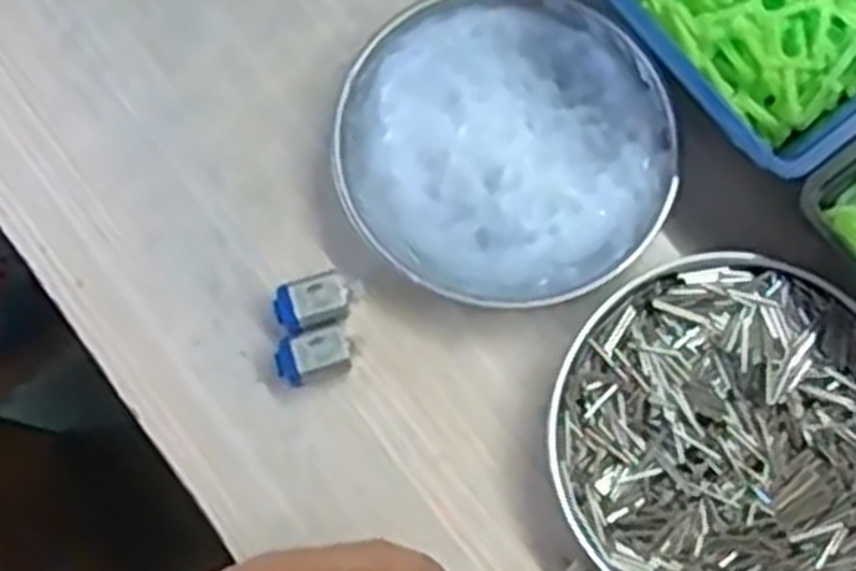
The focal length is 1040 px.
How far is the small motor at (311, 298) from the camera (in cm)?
39.9
